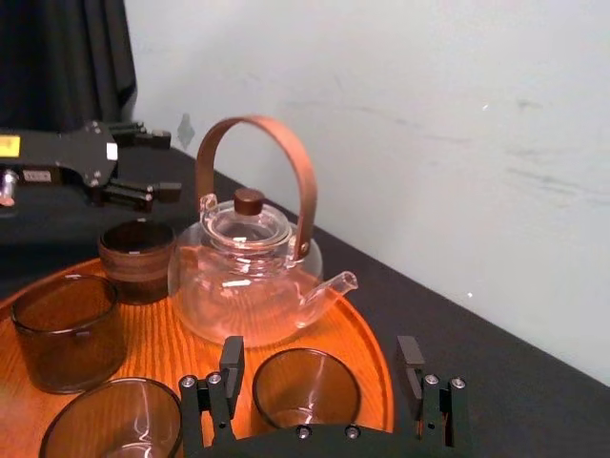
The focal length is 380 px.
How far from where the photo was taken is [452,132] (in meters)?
0.406

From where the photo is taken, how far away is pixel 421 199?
17.67 inches

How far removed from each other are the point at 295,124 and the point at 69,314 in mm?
397

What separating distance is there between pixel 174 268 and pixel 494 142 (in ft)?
1.091

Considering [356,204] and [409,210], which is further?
[356,204]

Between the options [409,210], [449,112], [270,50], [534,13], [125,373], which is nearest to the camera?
[125,373]

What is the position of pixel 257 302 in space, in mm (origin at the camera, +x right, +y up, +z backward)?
(-41, -56, -308)

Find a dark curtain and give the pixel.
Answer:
(57,67)

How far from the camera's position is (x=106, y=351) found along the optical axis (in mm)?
275

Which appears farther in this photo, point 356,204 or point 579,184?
point 356,204

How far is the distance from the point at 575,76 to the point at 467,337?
258mm

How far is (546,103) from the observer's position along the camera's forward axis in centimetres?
33.8

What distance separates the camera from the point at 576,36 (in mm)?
314

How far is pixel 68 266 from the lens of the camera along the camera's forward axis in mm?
408

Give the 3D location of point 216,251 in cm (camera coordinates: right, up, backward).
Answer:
(-7.7, -1.4, -31.9)

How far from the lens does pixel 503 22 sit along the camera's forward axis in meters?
0.349

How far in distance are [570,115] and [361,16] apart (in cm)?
26.3

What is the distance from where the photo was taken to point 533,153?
0.355 m
